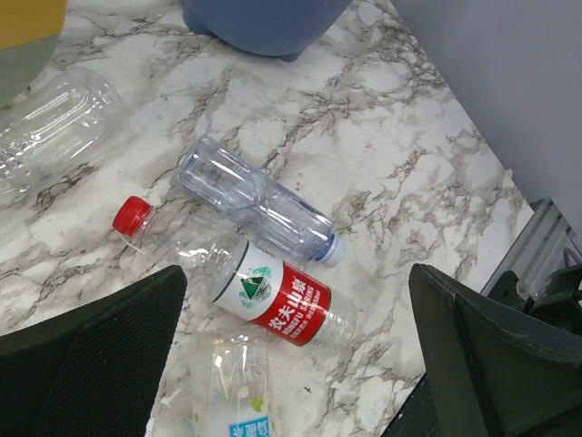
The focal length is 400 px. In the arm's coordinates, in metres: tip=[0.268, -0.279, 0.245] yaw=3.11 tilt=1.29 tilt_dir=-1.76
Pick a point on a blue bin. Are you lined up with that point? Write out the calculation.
Blue bin: pixel (270, 27)
Where the gripper would land if lowered vertically: (176, 332)
Offset right in the image ≈ 0.045 m
Offset up in the image ≈ 0.311 m
Image right, in the arm's axes = (cos(yaw), sin(yaw)) = (cos(3.11), sin(3.11)) = (-1.000, 0.032)
Image up, in the arm's axes = (-sin(yaw), cos(yaw)) = (-0.032, -1.000)
Move = offset right × image right + offset up × image up = 0.045 × (-1.000, 0.032) + 0.311 × (-0.032, -1.000) = (-0.055, -0.310) m
Target = tip + move = (0.268, -0.279) + (-0.055, -0.310) = (0.213, -0.589) m
Length of the move = √((-0.055)² + (-0.310)²) = 0.315 m
Lined up (within 0.02 m)? 0.315 ≥ 0.02, so no
